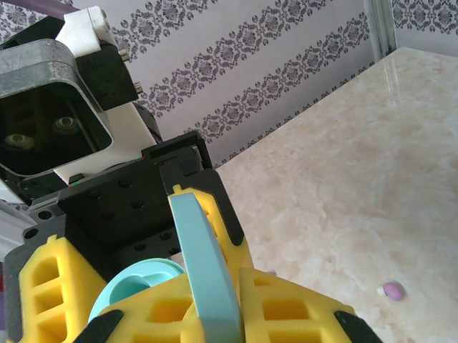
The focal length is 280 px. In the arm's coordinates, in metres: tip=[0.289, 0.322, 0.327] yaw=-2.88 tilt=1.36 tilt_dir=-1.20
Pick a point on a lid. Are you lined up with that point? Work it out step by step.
Lid: pixel (207, 279)
Where the gripper would land if it went straight down: (231, 280)
Gap right in the picture ≈ 0.008 m, after correcting for the viewing angle (in raw pixels, the point is left of the landing spot)
Gap up in the picture ≈ -0.016 m
Picture right, in the arm's axes = (cos(yaw), sin(yaw)) = (cos(-2.88), sin(-2.88)) = (-0.966, -0.259)
Picture up, in the arm's axes = (-sin(yaw), cos(yaw)) = (0.259, -0.966)
Move = gap right × picture right + gap up × picture up = 0.008 × (-0.966, -0.259) + (-0.016) × (0.259, -0.966) = (-0.012, 0.013) m
Goal = tip + move = (0.289, 0.322) + (-0.012, 0.013) = (0.277, 0.335) m
Length of the move = √((-0.012)² + 0.013²) = 0.018 m
Lined up (within 0.02 m)? 0.018 < 0.02, so yes
